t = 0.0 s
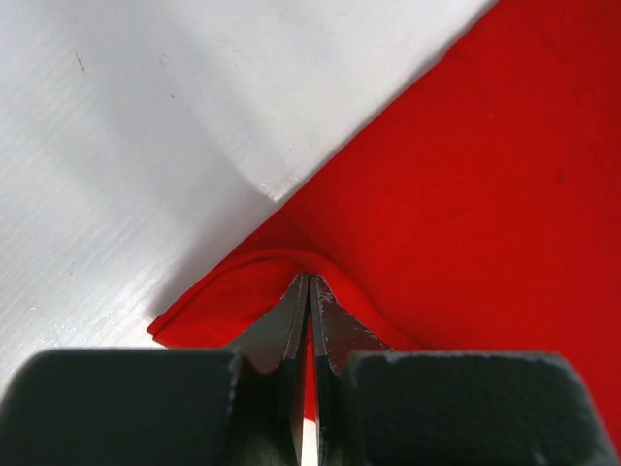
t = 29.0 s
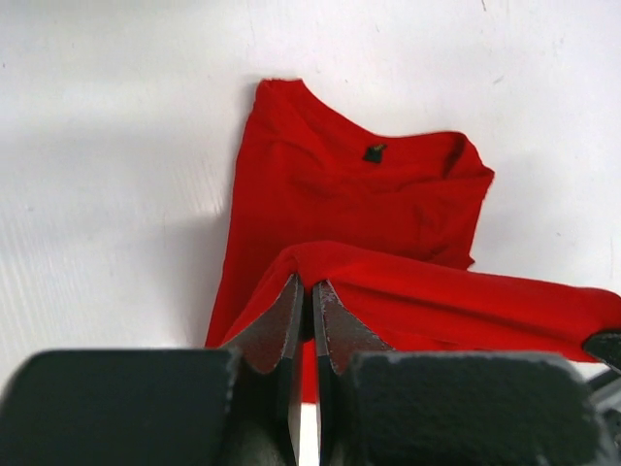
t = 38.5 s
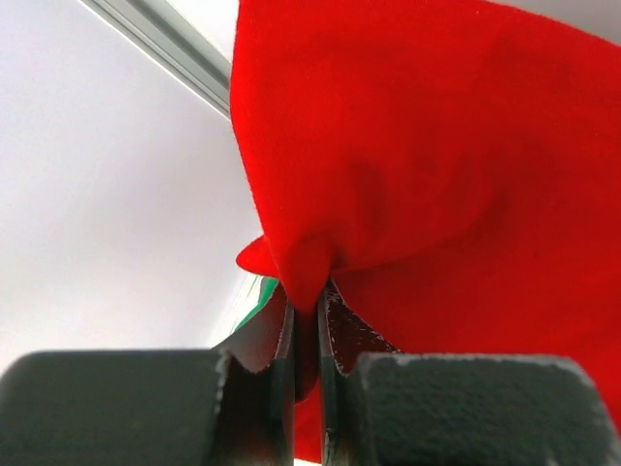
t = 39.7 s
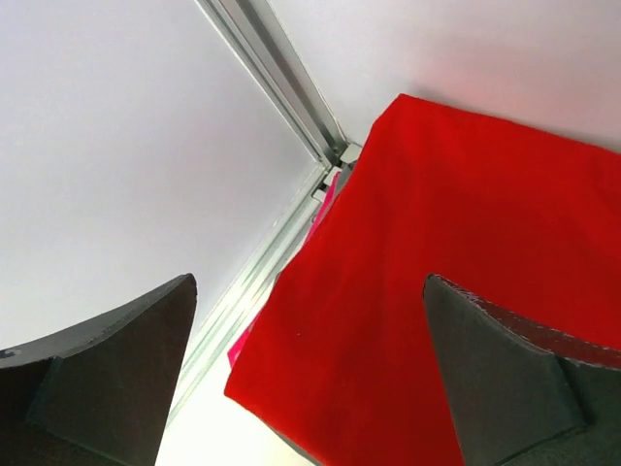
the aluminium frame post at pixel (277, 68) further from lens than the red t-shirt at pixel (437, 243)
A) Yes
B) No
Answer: A
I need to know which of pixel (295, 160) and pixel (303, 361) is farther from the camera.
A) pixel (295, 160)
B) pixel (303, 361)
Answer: A
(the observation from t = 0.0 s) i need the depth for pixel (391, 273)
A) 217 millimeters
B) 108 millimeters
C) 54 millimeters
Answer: A
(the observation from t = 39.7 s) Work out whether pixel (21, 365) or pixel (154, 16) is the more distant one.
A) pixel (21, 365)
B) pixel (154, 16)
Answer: B
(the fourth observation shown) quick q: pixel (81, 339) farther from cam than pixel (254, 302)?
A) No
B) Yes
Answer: A
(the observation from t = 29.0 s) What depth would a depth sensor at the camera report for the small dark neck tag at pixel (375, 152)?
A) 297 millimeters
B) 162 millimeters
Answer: A
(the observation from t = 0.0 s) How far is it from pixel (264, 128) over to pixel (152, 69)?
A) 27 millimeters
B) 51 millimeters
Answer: B
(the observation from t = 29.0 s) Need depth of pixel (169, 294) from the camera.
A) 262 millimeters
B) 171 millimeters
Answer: A
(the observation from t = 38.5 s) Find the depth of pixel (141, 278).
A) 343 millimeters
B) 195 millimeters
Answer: A
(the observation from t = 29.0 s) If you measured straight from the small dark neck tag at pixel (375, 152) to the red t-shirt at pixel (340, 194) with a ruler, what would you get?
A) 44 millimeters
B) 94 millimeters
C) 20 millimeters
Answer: A
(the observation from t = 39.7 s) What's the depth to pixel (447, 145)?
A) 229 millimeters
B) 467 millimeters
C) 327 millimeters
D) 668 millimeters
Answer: A
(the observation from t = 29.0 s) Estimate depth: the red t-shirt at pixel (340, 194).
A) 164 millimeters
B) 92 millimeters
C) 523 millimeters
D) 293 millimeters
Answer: D
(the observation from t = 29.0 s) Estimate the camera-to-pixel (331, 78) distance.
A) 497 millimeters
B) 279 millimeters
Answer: B
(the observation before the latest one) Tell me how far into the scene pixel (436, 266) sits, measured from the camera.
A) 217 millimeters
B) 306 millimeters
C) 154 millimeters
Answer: C
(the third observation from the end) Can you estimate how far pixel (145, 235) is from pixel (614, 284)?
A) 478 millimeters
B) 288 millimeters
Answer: A
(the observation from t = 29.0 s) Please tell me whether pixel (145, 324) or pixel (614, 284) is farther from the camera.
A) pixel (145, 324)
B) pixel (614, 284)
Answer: B
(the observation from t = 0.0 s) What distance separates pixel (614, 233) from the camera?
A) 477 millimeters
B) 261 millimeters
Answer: B
